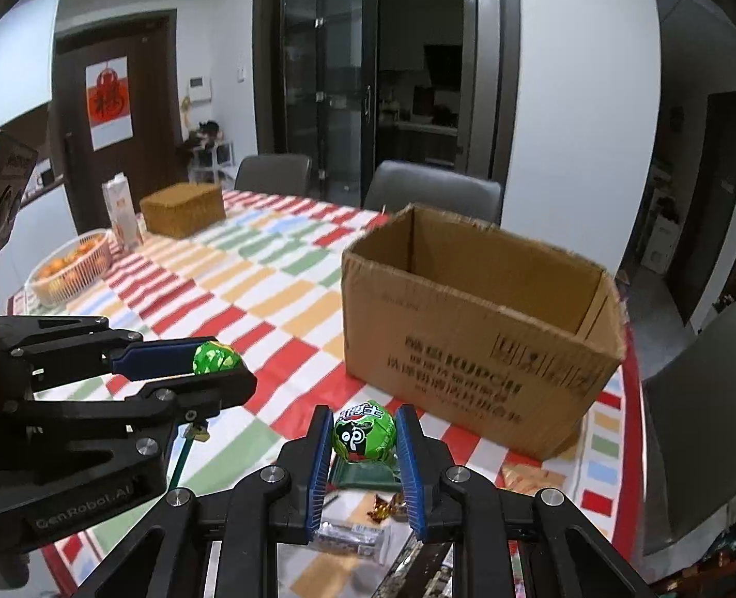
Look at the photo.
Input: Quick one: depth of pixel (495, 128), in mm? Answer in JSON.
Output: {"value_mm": 1135}
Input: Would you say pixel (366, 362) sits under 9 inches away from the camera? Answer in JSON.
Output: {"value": false}
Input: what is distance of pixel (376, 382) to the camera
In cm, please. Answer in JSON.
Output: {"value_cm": 32}
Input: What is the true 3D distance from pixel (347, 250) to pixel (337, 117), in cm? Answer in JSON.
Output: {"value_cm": 168}
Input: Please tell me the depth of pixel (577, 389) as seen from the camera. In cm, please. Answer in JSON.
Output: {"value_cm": 18}
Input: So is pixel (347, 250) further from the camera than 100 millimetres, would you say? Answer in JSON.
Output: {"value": true}
